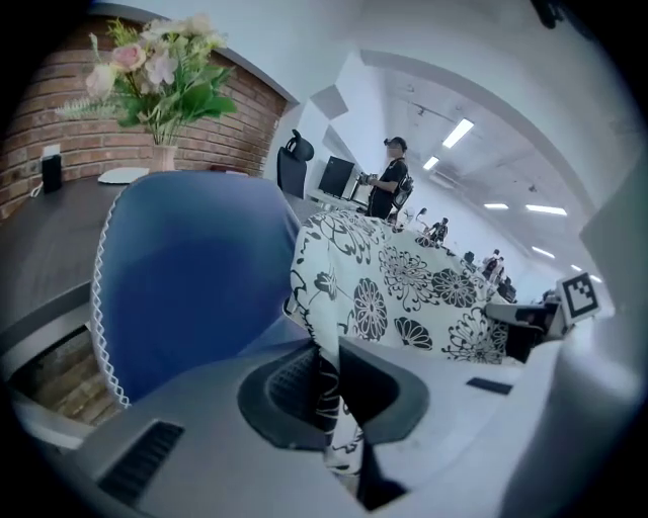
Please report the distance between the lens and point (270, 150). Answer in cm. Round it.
approximately 117 cm

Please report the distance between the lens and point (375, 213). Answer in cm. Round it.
approximately 188 cm

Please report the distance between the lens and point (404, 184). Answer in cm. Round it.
approximately 158 cm

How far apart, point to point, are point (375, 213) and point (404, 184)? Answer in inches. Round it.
approximately 20 in

